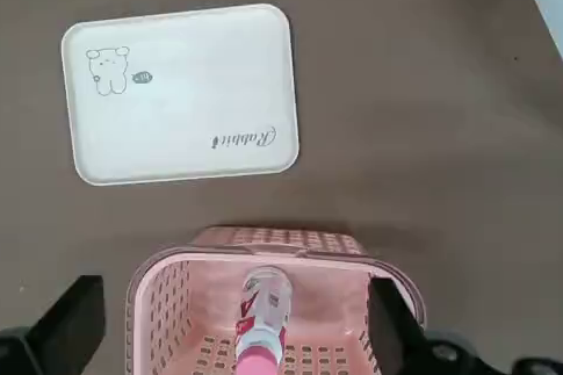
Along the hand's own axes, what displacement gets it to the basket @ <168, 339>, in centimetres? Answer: 11.2 cm to the left, 24.1 cm down and 35.6 cm forward, relative to the hand.
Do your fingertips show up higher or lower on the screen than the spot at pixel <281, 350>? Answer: In the photo, the fingertips appear higher than the spot at pixel <281, 350>.
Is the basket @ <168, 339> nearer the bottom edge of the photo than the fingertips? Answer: Yes.
